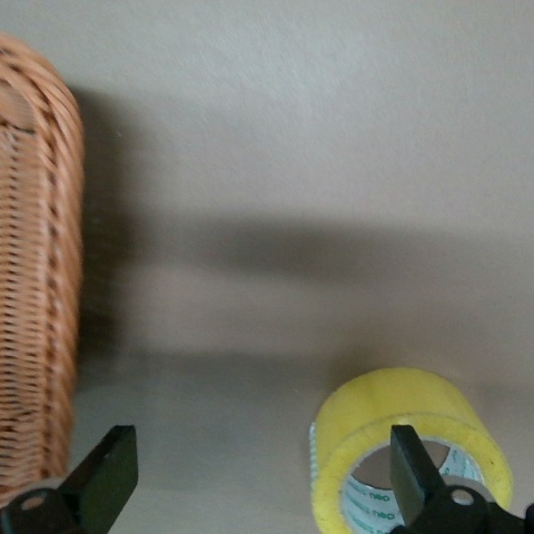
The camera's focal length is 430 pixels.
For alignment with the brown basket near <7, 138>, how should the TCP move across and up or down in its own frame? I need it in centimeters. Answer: 13.8 centimeters left; 12.6 centimeters up.
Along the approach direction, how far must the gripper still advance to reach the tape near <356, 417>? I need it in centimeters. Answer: 5.6 centimeters.
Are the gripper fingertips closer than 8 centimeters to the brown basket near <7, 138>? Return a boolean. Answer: False
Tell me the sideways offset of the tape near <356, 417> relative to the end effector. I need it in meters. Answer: 0.044 meters right.
